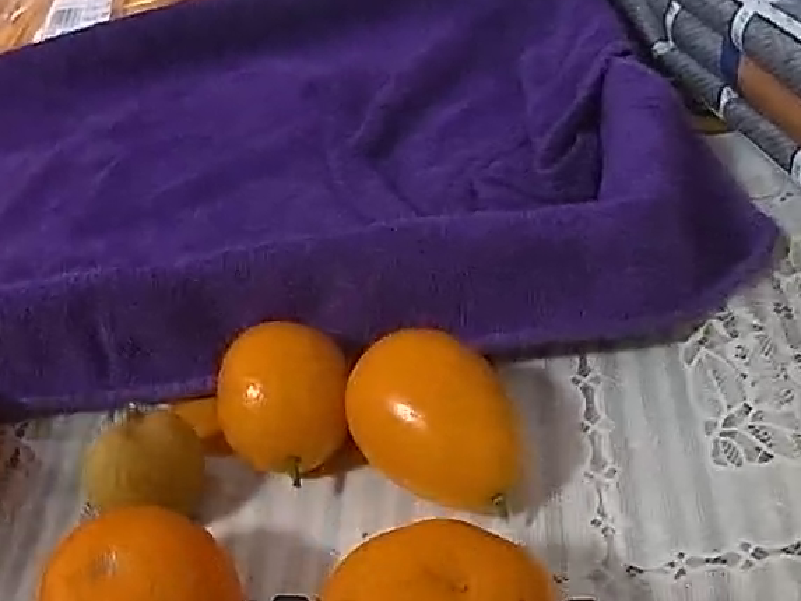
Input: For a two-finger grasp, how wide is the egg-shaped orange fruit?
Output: For the egg-shaped orange fruit, the width is 4.2 cm.
